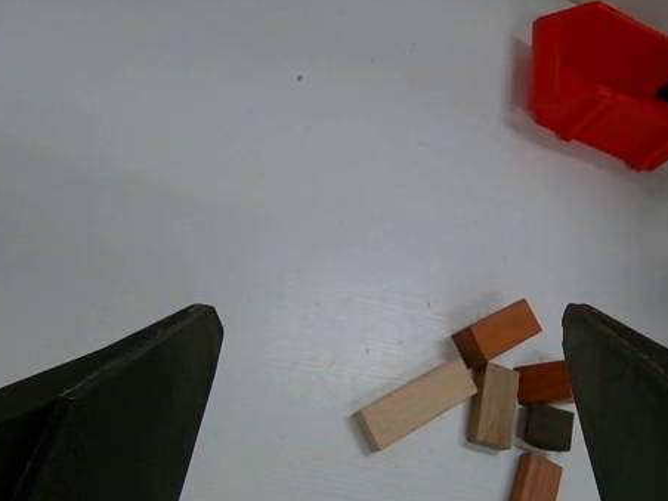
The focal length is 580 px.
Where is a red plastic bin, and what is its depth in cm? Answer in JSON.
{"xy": [602, 62], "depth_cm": 62.0}
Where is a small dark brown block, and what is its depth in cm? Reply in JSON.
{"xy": [549, 427], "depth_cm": 43.7}
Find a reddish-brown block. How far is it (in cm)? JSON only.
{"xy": [543, 383], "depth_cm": 45.1}
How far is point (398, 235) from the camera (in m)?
0.467
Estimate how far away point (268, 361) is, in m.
0.389
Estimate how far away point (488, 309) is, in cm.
47.5
